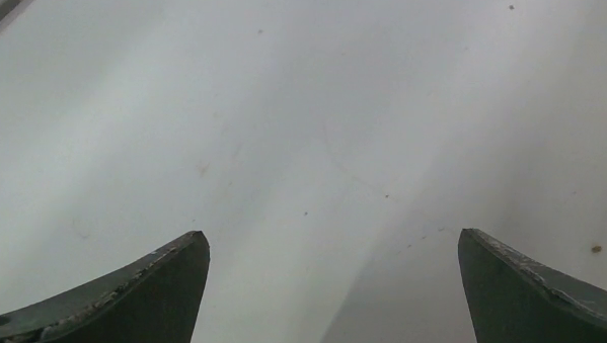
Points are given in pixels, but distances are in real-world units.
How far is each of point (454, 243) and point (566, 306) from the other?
1.005ft

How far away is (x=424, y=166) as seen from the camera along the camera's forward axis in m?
0.38

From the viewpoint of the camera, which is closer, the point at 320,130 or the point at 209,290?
the point at 209,290

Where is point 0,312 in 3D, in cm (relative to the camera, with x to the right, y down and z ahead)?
(-19.4, 9.1, 29.0)

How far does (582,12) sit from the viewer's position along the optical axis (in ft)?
1.54

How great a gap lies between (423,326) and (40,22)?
0.38 metres

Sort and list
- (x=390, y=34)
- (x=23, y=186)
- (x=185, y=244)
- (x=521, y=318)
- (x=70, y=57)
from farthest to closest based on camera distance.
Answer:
1. (x=390, y=34)
2. (x=70, y=57)
3. (x=23, y=186)
4. (x=185, y=244)
5. (x=521, y=318)

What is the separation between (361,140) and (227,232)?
0.445ft

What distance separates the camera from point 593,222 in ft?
1.35

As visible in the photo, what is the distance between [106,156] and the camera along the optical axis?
0.33m

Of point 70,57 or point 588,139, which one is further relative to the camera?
point 588,139

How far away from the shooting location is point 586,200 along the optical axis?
0.42 m

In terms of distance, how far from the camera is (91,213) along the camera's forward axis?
31.4 centimetres

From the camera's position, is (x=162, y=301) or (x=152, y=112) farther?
(x=152, y=112)

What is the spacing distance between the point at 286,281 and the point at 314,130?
126 mm

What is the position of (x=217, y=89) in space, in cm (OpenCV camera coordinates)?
(-6.8, -6.5, 35.5)

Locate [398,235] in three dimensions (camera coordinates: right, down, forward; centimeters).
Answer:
(8.1, 5.4, 36.2)

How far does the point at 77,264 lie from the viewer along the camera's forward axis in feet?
1.00

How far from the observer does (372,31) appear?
40.0cm

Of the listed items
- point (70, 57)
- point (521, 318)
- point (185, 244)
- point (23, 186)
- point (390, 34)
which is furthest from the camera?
point (390, 34)

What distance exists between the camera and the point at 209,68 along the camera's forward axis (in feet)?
1.17

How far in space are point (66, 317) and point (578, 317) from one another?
90 millimetres

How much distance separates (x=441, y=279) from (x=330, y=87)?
7.50 inches
